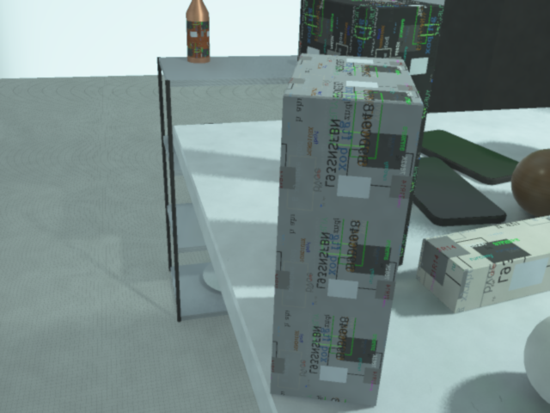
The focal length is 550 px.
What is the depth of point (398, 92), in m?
0.250
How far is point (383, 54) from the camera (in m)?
0.350
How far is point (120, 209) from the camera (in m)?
2.389
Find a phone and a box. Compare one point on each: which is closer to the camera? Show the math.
Phone: pixel (468, 157), depth ≈ 65.5 cm
Box: pixel (340, 223), depth ≈ 26.3 cm
Compare the depths: 26.3 < 65.5
Answer: box
